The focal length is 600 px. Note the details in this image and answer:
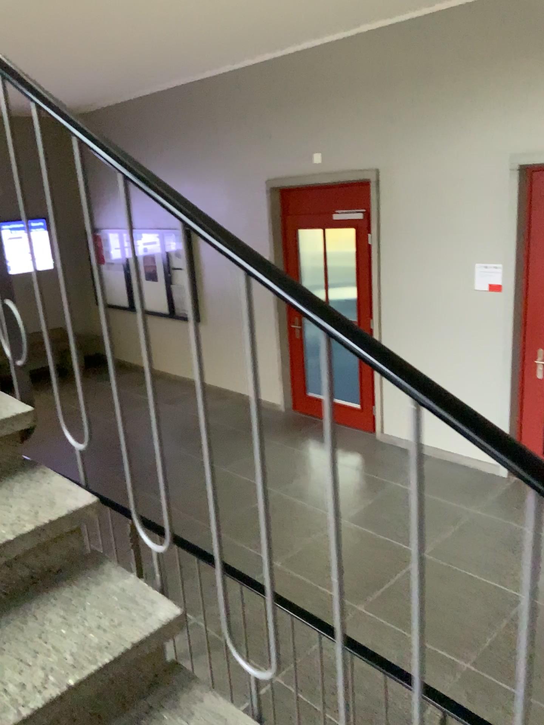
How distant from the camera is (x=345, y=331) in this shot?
831 millimetres

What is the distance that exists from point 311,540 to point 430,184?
2.88m

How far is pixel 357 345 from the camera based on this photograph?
0.80 metres

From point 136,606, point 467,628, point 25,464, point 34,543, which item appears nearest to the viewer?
point 136,606

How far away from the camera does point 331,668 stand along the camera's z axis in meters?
2.96

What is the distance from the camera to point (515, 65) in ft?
13.5

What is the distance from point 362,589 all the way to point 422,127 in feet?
11.3

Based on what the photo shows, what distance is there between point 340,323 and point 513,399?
4.23 meters

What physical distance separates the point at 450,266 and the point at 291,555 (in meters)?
2.56

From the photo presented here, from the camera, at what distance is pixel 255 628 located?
130 inches

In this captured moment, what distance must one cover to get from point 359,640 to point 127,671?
2.03m

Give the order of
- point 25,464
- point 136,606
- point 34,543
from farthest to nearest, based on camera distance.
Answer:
1. point 25,464
2. point 34,543
3. point 136,606

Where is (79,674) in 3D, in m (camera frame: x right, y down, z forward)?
(-0.35, 0.58, 1.11)

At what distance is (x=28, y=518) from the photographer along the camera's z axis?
1375mm

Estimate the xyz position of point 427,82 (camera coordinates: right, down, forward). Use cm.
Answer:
(120, -209, 463)

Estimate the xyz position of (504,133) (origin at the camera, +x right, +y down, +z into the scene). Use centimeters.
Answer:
(165, -156, 427)

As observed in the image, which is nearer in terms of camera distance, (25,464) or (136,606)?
(136,606)

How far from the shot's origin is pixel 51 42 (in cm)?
424

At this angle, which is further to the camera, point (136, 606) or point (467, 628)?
point (467, 628)

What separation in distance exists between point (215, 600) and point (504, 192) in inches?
136

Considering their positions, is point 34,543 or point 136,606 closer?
point 136,606

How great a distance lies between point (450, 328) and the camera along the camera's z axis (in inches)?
194

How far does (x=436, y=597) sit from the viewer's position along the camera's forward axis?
3527 mm
